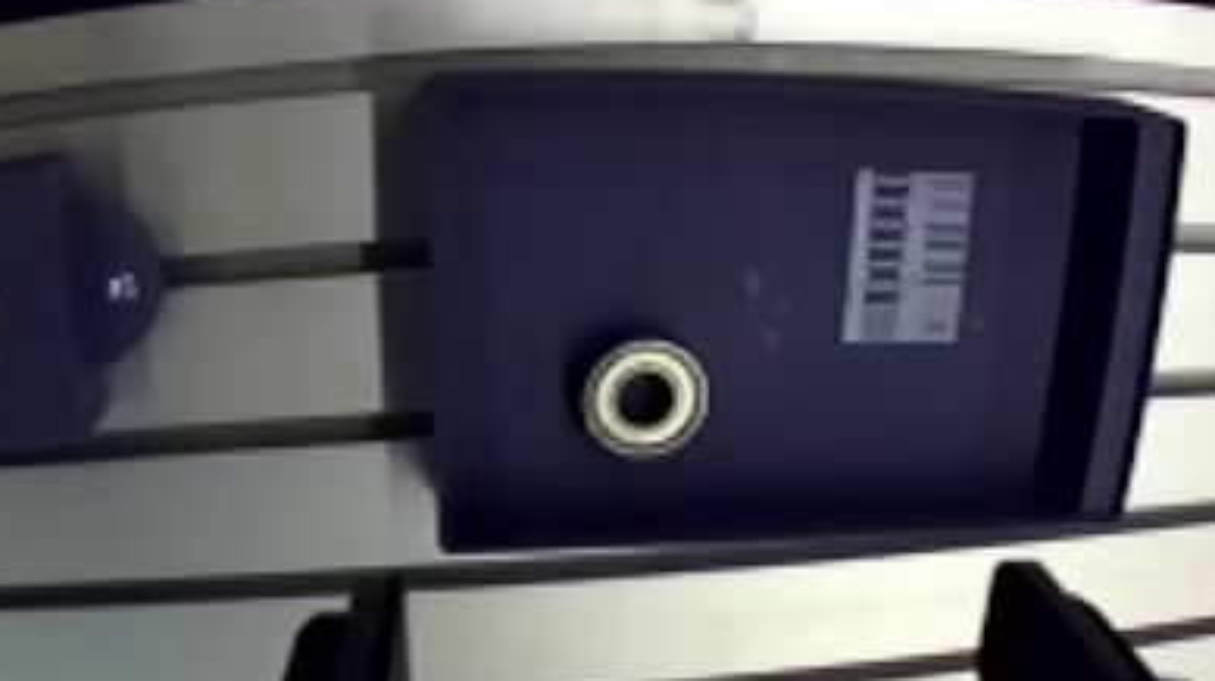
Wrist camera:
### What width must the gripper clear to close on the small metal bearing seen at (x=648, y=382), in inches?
Approx. 1.4 inches

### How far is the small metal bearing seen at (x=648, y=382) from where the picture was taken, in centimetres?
Approx. 33.0 centimetres

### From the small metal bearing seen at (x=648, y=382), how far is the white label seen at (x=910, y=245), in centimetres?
Approx. 8.5 centimetres

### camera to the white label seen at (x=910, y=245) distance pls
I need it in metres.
Approx. 0.319 metres

